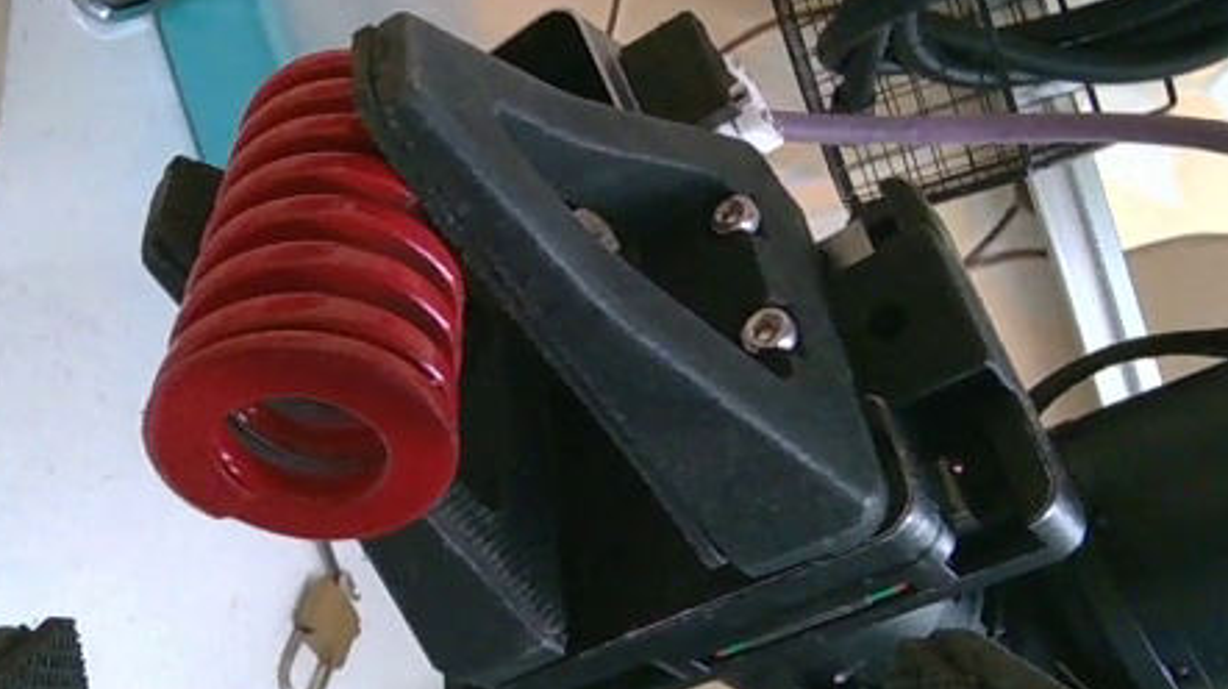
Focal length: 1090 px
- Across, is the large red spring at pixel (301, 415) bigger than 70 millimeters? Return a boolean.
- false
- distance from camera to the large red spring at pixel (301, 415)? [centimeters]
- 10.7 centimeters
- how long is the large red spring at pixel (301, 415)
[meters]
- 0.039 meters
